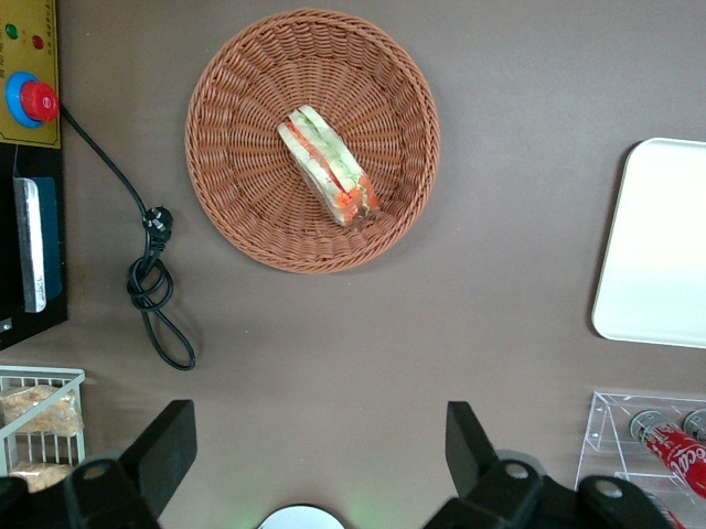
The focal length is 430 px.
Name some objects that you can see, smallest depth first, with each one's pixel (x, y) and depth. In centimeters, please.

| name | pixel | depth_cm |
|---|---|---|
| wrapped sandwich | [329, 168] | 45.0 |
| red soda bottle | [682, 454] | 52.6 |
| brown wicker basket | [243, 175] | 53.9 |
| white tray | [652, 288] | 56.7 |
| black power cord | [150, 287] | 58.3 |
| packaged bread | [63, 418] | 59.4 |
| white plastic basket | [44, 379] | 61.3 |
| clear plastic bin | [609, 447] | 62.2 |

